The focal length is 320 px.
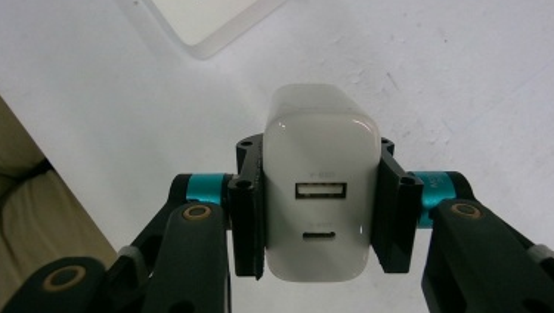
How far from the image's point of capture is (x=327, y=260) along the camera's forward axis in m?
0.098

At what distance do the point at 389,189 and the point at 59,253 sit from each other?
0.383 m

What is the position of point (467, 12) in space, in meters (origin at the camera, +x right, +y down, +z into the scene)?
(0.139, -0.105, 0.232)

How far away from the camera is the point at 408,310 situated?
0.752ft

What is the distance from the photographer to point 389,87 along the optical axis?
232 millimetres

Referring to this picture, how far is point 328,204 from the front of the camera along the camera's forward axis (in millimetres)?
92

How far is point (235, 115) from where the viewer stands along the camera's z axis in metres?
0.233

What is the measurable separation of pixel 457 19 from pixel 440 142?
90 mm

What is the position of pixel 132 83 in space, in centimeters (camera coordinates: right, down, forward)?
(-10.5, -5.3, 23.4)

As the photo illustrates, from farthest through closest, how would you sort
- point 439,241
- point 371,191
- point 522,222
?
point 522,222 → point 371,191 → point 439,241

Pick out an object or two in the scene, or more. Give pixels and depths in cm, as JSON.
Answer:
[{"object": "white USB charger", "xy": [322, 198], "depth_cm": 9.2}, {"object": "strip", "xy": [211, 12], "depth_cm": 20.5}]

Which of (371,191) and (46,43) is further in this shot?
(46,43)

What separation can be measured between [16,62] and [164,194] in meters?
0.145

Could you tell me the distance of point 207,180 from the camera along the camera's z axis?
90 millimetres

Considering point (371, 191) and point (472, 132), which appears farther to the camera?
point (472, 132)

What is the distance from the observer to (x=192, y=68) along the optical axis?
0.234 metres

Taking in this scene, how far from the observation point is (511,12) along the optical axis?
23.1 centimetres

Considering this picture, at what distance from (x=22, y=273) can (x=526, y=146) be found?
49.4cm
